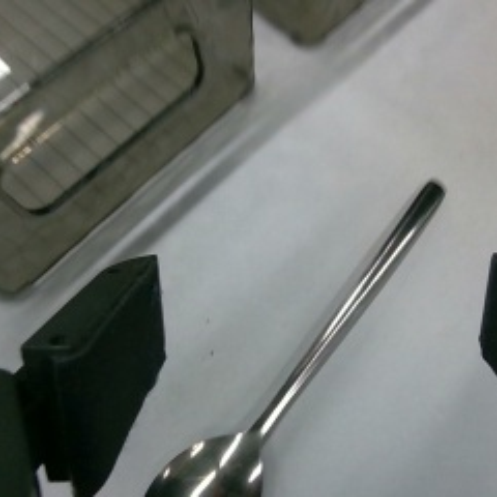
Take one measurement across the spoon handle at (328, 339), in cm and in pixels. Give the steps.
Real size ≈ 12.8 cm
Edges: (260, 436), (438, 187)
Apparent size = √((438 − 260)² + (436 − 187)²) = 306 px
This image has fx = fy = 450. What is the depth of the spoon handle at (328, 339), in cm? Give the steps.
Distance from the camera = focal length × real size / apparent size = 450 × 12.8 / 306 = 18.8 cm
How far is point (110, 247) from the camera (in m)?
0.187
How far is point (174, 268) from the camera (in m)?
0.185
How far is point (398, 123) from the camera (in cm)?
21.4
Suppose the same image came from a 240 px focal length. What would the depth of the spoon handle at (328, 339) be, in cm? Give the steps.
Distance from the camera = focal length × real size / apparent size = 240 × 12.8 / 306 = 10.0 cm
